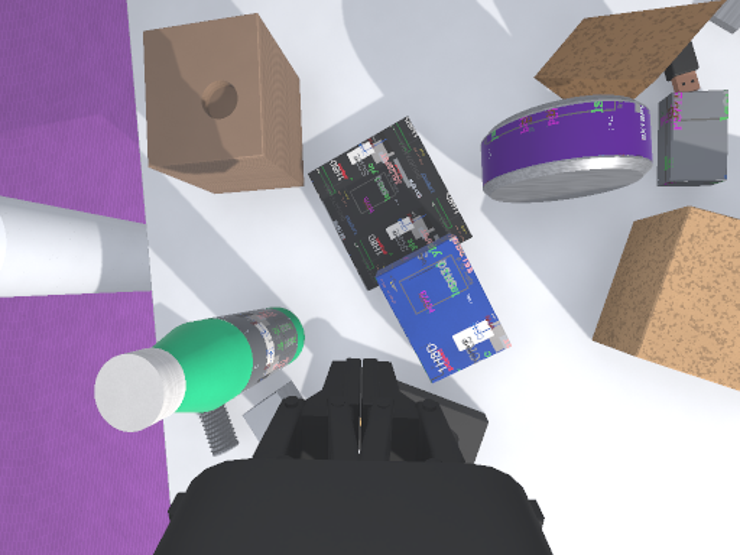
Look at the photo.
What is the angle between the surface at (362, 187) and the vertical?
about 90°

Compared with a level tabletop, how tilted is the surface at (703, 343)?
about 0°

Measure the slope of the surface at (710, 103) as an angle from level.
about 0°

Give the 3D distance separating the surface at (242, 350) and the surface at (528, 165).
about 7 inches

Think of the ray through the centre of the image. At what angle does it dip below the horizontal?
about 81°

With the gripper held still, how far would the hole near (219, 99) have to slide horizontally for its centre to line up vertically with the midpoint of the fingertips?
about 7 inches

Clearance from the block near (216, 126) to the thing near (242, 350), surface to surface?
about 4 inches

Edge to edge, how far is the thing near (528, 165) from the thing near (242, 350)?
about 6 inches

